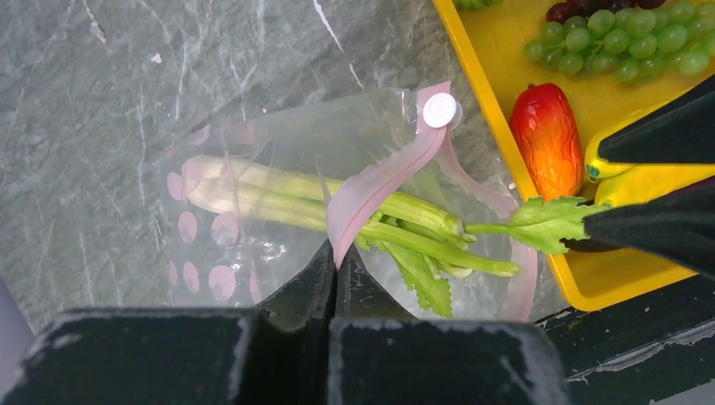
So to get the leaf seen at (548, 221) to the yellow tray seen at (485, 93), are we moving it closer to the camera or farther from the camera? farther
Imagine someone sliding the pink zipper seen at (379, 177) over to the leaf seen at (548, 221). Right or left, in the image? right
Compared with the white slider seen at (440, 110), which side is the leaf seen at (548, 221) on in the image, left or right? right
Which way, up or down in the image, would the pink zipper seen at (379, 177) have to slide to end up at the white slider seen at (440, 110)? up
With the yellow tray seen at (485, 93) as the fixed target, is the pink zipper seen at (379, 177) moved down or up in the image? up
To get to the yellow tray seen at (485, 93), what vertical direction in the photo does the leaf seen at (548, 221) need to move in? up
